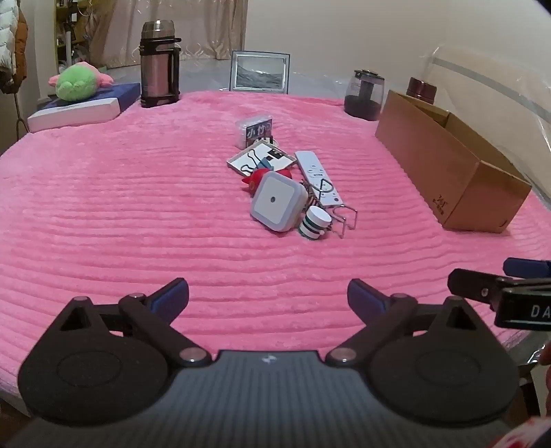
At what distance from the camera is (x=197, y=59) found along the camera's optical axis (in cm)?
176.1

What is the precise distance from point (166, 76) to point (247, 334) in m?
0.762

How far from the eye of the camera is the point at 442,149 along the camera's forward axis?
0.343 metres

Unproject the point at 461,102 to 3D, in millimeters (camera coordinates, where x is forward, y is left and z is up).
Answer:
(1072, -1137, 683)

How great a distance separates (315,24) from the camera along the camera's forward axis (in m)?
1.144

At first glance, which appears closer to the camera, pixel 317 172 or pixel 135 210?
pixel 135 210

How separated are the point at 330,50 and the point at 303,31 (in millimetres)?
199

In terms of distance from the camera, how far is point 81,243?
0.271 m

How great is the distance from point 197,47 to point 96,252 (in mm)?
2104

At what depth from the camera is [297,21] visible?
3.708 ft

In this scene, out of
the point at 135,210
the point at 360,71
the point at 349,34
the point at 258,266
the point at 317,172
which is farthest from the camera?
the point at 349,34

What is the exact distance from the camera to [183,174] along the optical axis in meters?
0.408

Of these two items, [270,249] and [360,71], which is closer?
[270,249]

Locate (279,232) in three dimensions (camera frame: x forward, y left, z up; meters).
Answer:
(0.319, -0.014, -0.017)

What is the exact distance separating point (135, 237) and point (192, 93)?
25.61 inches

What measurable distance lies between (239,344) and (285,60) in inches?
37.16

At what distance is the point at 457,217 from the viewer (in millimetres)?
331

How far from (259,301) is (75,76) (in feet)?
2.753

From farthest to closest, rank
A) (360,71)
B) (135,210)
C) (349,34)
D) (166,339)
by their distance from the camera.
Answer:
(349,34)
(360,71)
(135,210)
(166,339)

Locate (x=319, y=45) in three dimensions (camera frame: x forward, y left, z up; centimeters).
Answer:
(123.0, -29.6, 100.7)

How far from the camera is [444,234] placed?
1.091 feet

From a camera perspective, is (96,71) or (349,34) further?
(349,34)

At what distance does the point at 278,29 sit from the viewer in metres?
1.152
